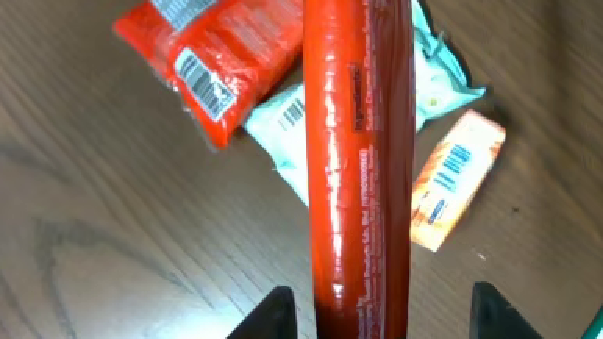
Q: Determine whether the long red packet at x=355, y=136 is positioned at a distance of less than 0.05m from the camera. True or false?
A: False
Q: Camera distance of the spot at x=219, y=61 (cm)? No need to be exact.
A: 30
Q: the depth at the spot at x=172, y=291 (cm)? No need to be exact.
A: 33
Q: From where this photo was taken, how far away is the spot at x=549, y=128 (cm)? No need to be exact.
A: 30
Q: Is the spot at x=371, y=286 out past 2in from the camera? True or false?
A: True
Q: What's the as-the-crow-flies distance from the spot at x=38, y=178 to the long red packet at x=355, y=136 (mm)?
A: 320
